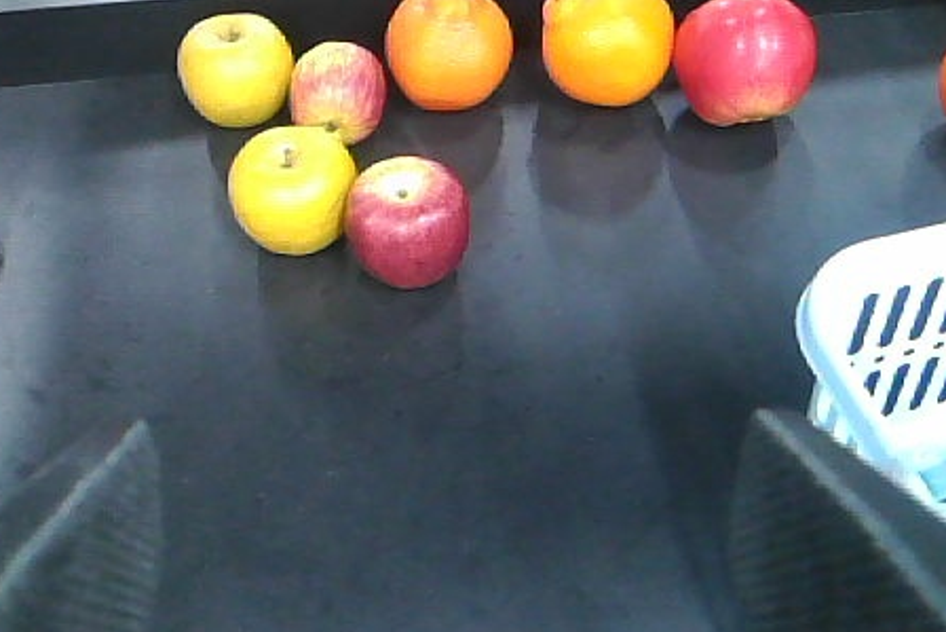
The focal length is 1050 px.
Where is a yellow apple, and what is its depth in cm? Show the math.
Location: (233, 62)
Edges: (178, 70), (290, 70)
Size in pixels = 290 - 178 = 112 px
Real size ≈ 7.6 cm
Distance = focal length · real size / size in pixels = 1050 · 7.6 / 112 = 71.2 cm
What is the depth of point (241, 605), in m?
0.513
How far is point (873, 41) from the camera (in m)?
0.795
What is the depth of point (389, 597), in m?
0.514
